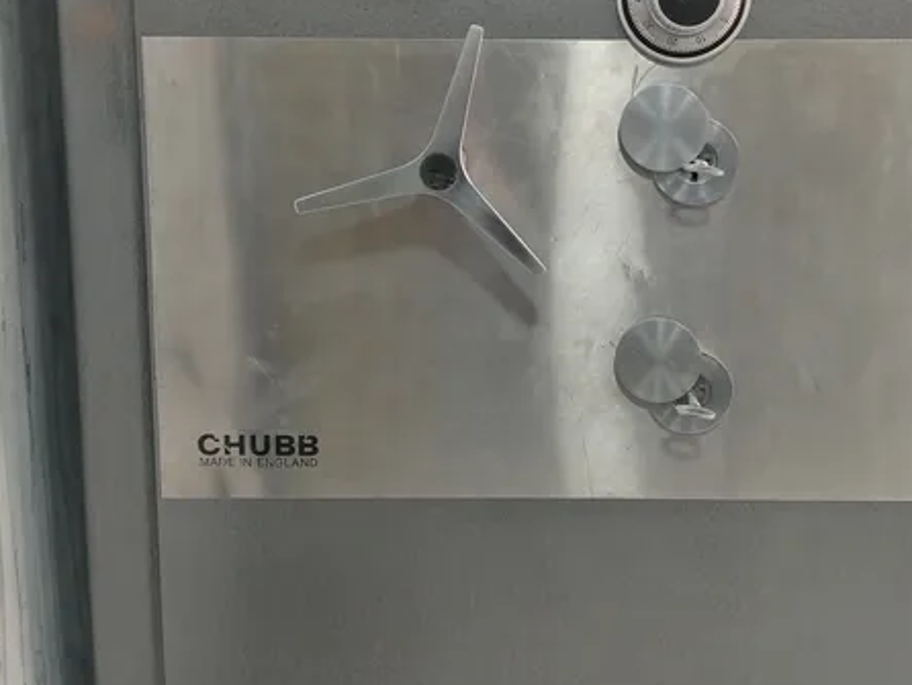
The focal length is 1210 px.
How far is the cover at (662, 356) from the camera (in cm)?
79.1
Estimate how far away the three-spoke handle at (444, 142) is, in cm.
75.3
